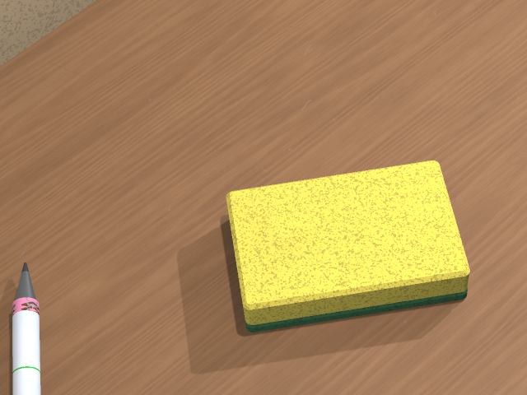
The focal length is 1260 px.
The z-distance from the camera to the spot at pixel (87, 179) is 26.5 inches.
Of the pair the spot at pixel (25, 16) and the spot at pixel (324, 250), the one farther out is the spot at pixel (25, 16).
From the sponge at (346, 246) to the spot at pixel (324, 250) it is 0.4 inches.
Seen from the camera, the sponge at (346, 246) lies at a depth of 23.9 inches.
